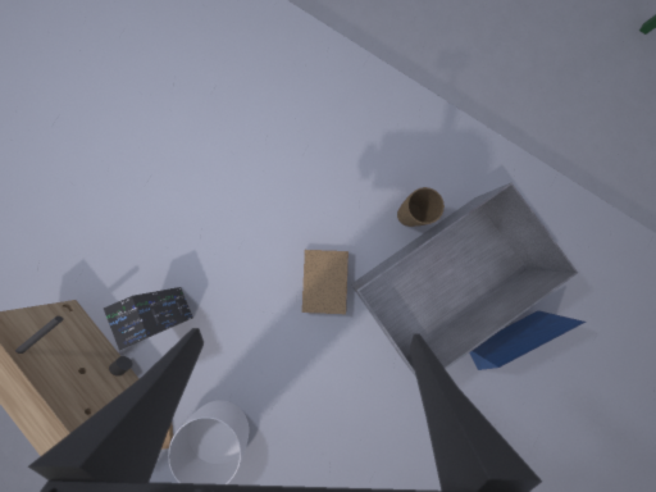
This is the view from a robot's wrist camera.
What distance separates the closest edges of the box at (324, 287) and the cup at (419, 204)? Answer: 99mm.
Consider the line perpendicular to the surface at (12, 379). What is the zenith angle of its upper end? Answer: 0 deg.
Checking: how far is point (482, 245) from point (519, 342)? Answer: 153mm.
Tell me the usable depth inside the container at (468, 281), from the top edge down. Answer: 80mm.
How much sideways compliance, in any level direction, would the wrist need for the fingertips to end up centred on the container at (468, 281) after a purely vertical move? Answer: 201mm.
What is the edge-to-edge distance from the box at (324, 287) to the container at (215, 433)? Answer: 181mm.
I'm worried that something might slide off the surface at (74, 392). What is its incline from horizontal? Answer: 90 deg.
